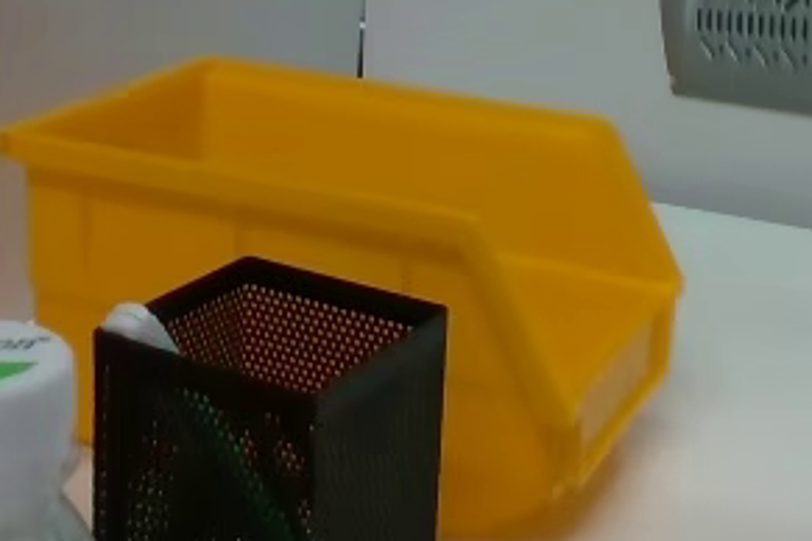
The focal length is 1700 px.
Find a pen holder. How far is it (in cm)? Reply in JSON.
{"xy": [266, 455], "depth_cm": 43.4}
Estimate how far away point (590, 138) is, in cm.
64.5
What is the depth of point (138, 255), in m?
0.584
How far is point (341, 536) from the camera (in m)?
0.448
